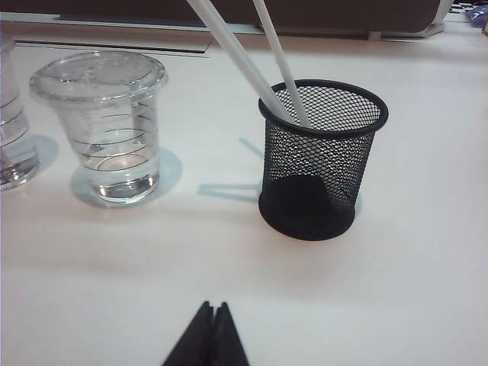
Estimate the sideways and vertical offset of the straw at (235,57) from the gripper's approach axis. Left by 0.1 inches; up by 1.3 inches
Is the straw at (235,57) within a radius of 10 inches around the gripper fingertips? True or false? True
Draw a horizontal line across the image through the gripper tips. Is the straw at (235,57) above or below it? Above
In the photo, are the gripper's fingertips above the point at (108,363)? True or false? True
